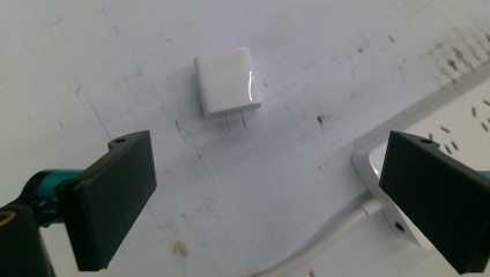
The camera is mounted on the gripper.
Prompt: Is the white power strip farther from the left or right edge of the photo?
Response: left

Prompt: If a divider were set up midway between the white power strip and the white plug-in charger, which compartment would the white plug-in charger end up in, from the camera's view: left or right?
Response: left

